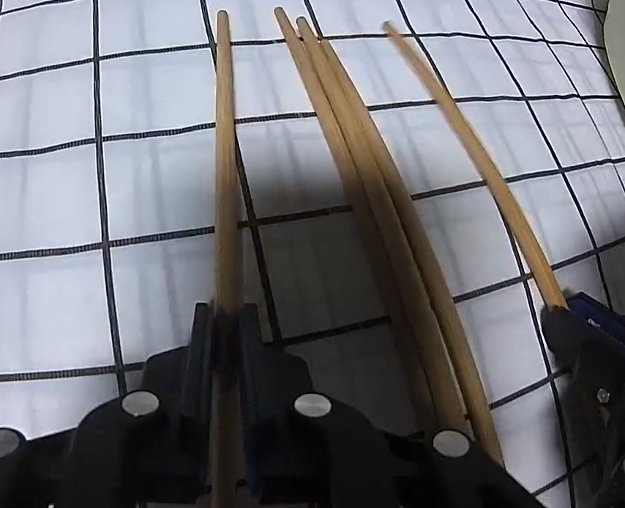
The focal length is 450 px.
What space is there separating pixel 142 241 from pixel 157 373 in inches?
2.16

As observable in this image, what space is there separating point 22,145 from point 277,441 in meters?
0.131

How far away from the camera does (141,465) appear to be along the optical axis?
0.066 metres

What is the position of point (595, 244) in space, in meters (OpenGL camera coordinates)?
(0.126, 0.000, -0.169)

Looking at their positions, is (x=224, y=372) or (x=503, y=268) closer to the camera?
(x=224, y=372)

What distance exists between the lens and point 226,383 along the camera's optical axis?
119mm

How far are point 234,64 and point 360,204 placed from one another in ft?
0.238

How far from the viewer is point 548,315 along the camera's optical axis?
0.491 ft

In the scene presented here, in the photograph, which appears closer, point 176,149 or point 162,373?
point 162,373

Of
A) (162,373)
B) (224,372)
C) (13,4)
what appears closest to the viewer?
(162,373)

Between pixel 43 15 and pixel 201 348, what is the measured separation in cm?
15.7

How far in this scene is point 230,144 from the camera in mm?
147

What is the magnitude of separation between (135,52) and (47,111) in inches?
1.64

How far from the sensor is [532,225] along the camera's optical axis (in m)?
0.164

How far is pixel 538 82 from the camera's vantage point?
0.642 feet

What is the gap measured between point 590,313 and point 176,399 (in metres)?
0.139

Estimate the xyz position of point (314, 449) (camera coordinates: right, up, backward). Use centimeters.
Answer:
(0.2, -3.5, -7.5)

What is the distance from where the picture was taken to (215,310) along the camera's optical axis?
0.418 feet

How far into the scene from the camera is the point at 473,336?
143mm

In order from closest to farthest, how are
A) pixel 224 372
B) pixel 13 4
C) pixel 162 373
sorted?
pixel 162 373 < pixel 224 372 < pixel 13 4

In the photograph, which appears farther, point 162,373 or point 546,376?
point 546,376

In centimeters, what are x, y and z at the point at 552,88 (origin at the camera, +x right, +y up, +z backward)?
(12.8, 7.9, -19.7)

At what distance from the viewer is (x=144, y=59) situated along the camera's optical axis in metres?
0.151
